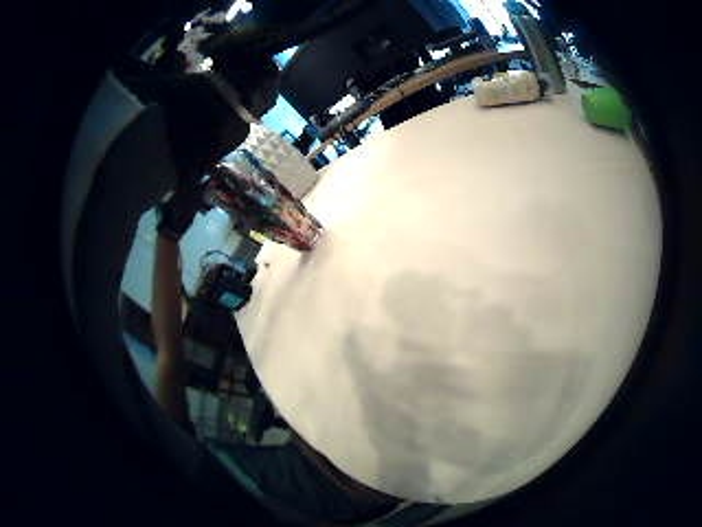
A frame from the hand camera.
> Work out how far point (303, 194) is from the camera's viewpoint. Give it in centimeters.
79.6 centimeters
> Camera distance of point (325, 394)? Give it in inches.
5.0 inches
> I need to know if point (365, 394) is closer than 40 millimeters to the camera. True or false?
False
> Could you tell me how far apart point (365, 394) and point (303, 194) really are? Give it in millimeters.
814 millimeters
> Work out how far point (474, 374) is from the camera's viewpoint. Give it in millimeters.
71 millimeters
